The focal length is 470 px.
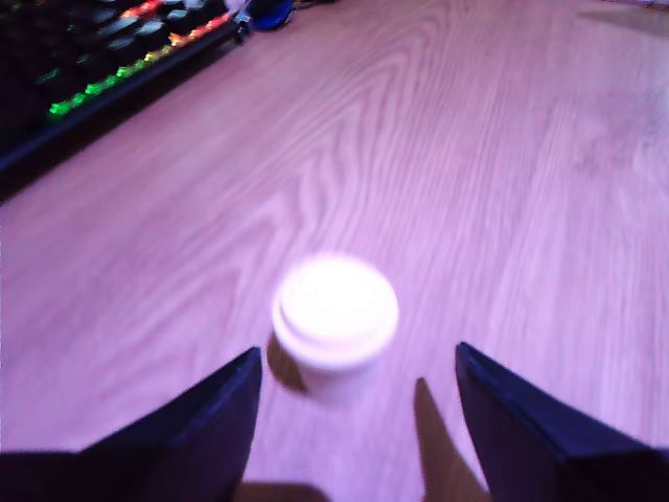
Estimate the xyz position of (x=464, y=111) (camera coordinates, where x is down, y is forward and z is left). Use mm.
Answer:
(-87, 285, -76)

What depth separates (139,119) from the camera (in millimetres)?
287

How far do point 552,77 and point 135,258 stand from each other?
0.912 feet

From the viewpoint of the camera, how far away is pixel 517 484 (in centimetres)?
9.0

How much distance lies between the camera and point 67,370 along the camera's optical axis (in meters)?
0.167

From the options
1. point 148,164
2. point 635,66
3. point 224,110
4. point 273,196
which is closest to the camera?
point 273,196

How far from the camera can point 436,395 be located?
157 millimetres

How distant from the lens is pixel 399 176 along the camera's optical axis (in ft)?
0.792

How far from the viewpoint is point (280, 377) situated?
0.163 meters

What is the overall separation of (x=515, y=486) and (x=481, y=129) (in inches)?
8.62

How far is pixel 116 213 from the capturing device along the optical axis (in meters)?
0.226

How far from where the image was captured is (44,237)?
21.6 centimetres

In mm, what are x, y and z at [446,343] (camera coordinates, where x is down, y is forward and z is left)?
(32, 171, -40)

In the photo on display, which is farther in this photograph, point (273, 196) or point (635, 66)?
point (635, 66)

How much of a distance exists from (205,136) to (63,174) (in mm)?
76

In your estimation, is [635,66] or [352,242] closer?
[352,242]

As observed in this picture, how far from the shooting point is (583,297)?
0.184 metres

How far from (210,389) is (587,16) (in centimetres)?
42.5

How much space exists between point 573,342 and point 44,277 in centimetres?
21.0

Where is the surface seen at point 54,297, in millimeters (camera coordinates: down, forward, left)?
(17, 191, 113)

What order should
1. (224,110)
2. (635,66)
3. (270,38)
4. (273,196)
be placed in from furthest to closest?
(270,38) → (635,66) → (224,110) → (273,196)

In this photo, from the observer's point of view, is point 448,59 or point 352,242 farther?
point 448,59

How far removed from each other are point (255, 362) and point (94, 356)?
3.31 inches
